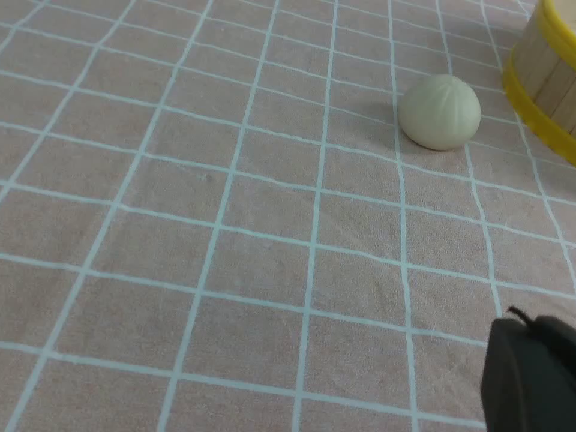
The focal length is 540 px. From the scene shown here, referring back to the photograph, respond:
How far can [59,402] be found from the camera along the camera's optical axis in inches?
7.69

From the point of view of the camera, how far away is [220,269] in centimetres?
24.8

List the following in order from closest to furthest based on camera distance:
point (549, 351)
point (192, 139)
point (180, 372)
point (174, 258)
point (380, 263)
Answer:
point (549, 351) < point (180, 372) < point (174, 258) < point (380, 263) < point (192, 139)

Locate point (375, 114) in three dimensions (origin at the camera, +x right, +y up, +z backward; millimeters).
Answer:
(58, 67, -359)

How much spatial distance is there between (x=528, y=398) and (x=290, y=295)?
0.541 ft

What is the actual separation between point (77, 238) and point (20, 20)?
183 mm

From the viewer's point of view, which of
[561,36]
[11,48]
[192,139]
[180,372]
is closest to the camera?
[180,372]

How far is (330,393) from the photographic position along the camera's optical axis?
216 millimetres

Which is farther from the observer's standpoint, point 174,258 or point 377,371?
point 174,258

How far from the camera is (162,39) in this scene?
1.204ft

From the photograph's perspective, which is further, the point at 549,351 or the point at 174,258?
the point at 174,258

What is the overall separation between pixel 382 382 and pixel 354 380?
0.48 inches

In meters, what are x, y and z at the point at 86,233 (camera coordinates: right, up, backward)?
(-0.090, -0.008, -0.248)

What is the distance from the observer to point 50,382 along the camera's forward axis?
200mm

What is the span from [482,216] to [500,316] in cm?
6.9

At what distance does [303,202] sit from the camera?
0.944 feet

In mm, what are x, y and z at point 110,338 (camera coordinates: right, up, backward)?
(-69, -48, -216)

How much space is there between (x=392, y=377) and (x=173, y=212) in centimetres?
12.8

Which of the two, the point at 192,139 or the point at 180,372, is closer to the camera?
the point at 180,372

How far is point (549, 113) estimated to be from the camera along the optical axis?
0.372 m

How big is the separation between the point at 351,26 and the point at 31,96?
0.820 ft

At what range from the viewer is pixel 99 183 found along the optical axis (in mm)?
270

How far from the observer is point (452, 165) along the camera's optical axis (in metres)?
0.337
